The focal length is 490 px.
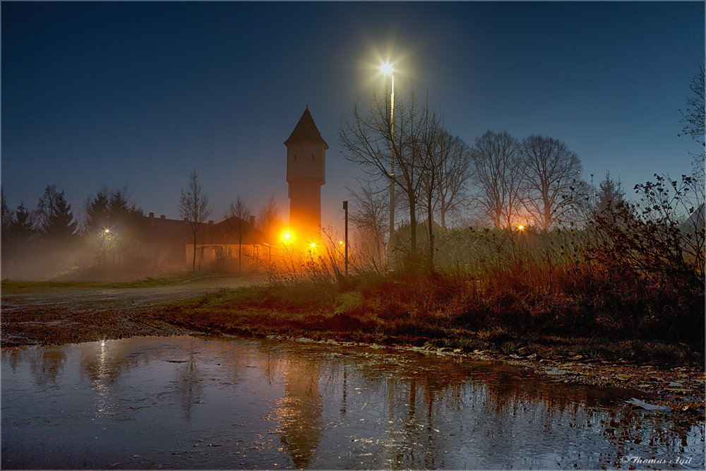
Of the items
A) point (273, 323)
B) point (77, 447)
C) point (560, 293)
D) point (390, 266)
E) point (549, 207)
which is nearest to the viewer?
point (77, 447)

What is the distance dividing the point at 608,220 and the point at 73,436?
30.2 feet

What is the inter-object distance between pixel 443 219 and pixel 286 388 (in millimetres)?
33531

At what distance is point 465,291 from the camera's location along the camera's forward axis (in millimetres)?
10273

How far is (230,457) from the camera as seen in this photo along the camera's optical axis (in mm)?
3328

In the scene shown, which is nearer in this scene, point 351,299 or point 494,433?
point 494,433

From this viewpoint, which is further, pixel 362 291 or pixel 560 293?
pixel 362 291

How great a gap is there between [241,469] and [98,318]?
405 inches

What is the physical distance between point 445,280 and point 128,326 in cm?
699

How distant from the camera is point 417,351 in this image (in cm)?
767

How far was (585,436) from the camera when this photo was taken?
148 inches

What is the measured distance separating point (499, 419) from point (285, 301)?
9.07 m

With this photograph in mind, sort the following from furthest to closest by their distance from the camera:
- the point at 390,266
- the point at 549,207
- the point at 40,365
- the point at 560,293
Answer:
the point at 549,207 → the point at 390,266 → the point at 560,293 → the point at 40,365

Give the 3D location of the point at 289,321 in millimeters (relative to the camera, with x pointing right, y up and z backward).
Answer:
(-1368, -1864, -10547)

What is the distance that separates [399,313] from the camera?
10.1 metres

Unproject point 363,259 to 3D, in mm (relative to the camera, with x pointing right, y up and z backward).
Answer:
(314, -688, -13961)

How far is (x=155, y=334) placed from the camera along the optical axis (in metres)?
9.37

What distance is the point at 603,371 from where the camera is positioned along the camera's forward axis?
5973 mm

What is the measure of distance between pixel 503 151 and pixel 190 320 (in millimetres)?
30165

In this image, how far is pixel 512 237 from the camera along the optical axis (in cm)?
1116

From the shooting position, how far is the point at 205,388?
521cm

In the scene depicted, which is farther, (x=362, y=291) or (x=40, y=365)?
(x=362, y=291)

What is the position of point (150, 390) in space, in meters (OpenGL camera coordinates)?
(-2.10, -1.61, -5.06)
